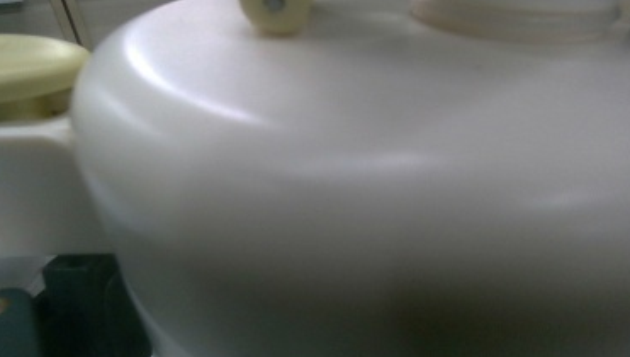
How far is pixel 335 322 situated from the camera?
3.9 centimetres

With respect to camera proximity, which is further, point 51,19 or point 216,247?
point 51,19

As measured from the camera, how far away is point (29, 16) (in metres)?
1.036

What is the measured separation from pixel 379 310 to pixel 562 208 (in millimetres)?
22

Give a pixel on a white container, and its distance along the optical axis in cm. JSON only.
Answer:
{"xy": [371, 191], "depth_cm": 3.8}

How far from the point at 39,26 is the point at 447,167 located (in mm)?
1367

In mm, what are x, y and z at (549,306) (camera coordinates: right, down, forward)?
(24, 13, 37)

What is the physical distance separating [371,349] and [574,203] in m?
0.027

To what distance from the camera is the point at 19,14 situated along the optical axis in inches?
40.14

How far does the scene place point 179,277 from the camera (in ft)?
0.138

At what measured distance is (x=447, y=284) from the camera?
37 millimetres

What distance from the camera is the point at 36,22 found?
1052 mm

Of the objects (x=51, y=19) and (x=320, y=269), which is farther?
(x=51, y=19)

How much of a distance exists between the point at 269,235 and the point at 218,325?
14 millimetres

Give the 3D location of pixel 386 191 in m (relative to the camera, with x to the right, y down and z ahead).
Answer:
(0.007, 0.001, 0.038)

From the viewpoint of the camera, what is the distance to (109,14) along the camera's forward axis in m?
1.150

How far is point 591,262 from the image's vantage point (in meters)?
0.037
